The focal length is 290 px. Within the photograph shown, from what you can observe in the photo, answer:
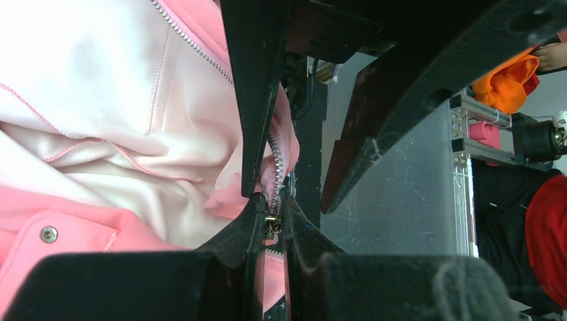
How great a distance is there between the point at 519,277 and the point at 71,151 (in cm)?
99.9

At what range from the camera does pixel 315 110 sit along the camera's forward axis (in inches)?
18.64

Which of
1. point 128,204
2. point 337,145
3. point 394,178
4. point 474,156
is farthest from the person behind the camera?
point 474,156

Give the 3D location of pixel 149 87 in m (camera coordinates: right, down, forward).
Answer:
(-0.136, -0.080, 0.304)

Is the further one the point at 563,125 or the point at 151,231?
the point at 563,125

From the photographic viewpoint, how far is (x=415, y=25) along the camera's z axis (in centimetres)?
9.3

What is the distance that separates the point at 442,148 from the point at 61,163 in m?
0.693

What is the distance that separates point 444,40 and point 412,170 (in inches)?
21.86

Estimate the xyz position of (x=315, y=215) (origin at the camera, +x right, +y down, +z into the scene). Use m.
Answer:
(0.057, 0.080, 0.446)

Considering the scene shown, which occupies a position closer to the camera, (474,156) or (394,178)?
(394,178)

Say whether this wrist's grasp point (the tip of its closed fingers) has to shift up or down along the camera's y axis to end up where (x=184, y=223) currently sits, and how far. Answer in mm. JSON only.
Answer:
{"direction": "down", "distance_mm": 54}

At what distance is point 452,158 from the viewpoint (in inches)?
26.33

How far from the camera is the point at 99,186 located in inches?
11.25

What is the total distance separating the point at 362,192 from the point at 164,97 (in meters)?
0.352

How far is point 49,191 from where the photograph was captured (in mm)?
248

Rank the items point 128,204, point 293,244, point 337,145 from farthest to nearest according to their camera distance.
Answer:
1. point 128,204
2. point 337,145
3. point 293,244

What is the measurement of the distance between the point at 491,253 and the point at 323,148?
651 mm

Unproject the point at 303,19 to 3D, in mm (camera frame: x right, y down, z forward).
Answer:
(10, -57, 113)

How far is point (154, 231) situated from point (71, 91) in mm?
150

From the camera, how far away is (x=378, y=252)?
0.507 metres

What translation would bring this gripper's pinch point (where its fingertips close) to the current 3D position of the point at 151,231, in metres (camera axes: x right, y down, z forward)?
(-0.117, 0.046, 0.122)

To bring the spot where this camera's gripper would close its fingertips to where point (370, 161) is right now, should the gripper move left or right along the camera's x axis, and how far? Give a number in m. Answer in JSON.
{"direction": "right", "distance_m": 0.042}

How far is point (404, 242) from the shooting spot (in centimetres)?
54.7

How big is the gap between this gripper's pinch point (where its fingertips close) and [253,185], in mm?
15

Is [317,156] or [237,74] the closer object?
[237,74]

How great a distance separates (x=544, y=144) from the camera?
0.762 m

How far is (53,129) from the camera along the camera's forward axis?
0.816 ft
